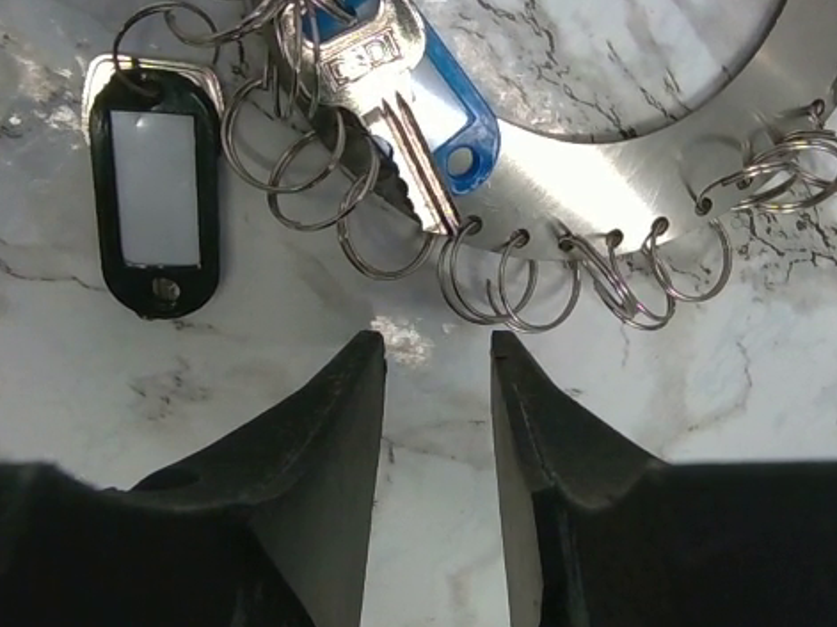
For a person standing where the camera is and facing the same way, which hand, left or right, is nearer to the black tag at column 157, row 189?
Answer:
left
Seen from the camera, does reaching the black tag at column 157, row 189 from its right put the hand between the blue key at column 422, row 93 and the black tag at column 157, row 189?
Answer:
yes
